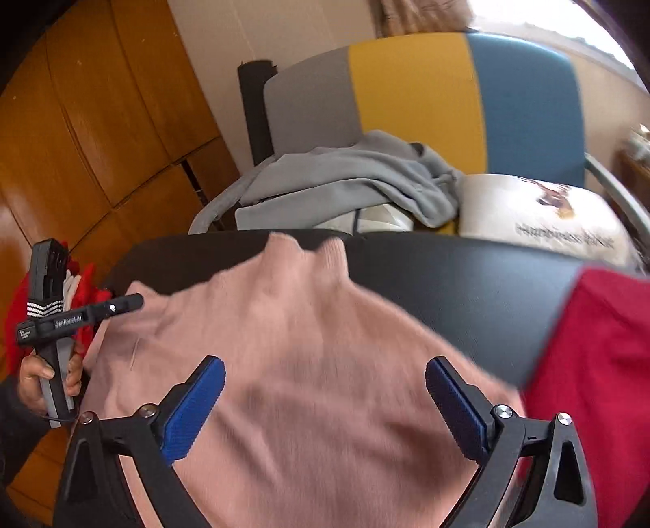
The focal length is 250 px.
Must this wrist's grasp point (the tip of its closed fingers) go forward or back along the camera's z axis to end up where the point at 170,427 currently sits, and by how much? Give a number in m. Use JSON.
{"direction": "back", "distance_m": 0.070}

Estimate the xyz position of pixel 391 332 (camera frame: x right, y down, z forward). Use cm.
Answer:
(5.3, 3.8, 19.2)

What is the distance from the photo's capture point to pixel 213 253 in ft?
1.334

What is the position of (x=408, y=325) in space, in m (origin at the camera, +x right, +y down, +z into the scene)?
(0.066, 0.032, 0.189)

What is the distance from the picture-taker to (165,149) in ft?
3.056

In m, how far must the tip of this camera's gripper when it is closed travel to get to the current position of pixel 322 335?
0.087

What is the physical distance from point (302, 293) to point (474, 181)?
0.527m

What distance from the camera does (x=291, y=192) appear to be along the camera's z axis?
638 millimetres

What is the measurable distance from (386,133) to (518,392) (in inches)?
27.73

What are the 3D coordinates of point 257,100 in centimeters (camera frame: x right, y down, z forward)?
(-27.4, -75.4, 80.3)

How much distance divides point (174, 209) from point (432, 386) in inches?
50.83

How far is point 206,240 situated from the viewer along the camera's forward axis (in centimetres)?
45.5

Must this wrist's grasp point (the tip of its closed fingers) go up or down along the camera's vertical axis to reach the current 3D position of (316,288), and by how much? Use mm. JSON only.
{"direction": "up", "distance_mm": 33}

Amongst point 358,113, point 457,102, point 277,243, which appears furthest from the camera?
point 358,113

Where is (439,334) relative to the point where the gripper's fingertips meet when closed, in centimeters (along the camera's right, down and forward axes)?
(9.5, 0.5, 6.3)

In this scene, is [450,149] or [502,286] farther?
[450,149]

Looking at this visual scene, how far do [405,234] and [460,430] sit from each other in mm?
251

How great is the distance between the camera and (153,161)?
895 millimetres

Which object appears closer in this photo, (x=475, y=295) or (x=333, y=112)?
(x=475, y=295)

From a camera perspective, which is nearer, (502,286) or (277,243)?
(502,286)

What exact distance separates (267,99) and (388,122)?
47.8 cm

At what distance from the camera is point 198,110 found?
102.2 centimetres

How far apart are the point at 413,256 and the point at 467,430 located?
21.7cm

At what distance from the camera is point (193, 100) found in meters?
0.973

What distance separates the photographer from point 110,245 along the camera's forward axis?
78.6 cm

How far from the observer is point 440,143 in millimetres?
590

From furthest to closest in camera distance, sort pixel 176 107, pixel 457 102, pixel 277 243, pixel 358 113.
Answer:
pixel 176 107 > pixel 358 113 > pixel 457 102 > pixel 277 243
